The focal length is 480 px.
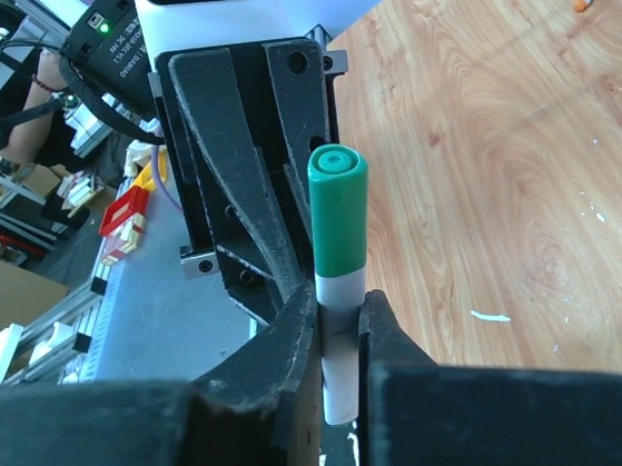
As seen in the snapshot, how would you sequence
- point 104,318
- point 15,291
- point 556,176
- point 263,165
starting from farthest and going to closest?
point 15,291 → point 104,318 → point 556,176 → point 263,165

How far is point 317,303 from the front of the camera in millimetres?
123

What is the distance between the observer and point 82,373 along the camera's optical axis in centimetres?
76.5

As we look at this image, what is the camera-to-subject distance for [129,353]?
0.699 m

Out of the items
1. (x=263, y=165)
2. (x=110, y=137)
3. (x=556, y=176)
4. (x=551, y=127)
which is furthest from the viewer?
(x=110, y=137)

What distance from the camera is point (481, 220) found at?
39.0 cm

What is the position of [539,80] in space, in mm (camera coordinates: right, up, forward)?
(211, 141, 420)

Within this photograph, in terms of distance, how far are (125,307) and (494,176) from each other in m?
0.611

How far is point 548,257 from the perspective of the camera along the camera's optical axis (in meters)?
0.333

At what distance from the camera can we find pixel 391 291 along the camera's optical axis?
0.422 meters

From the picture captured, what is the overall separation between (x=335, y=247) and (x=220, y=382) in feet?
0.132

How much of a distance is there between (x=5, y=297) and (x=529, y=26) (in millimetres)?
3642

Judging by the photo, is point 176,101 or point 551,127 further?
point 551,127

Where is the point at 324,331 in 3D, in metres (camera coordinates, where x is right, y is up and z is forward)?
(0.004, -0.025, 0.120)

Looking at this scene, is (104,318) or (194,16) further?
(104,318)

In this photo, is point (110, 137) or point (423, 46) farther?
point (110, 137)

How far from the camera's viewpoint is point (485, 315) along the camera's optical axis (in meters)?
0.346

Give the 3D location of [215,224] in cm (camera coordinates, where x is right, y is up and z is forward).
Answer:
(-3.7, 0.3, 19.4)

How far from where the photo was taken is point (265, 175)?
0.558 feet

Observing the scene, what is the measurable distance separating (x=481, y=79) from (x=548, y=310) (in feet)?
0.876

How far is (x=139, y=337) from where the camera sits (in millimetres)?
701

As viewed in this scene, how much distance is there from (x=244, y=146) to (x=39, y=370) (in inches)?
33.11

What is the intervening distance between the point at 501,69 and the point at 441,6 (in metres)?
0.182
